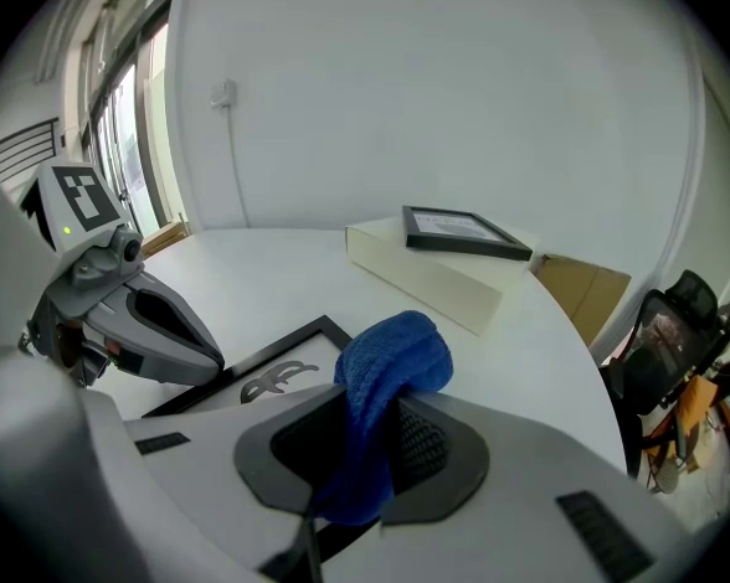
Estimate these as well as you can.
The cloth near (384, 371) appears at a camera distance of 0.090 metres.
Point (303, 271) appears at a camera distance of 0.297 metres.
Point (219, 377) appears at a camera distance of 0.125 metres.
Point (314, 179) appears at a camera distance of 0.490 metres.
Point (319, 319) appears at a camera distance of 0.180 metres.
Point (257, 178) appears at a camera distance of 0.506 metres.
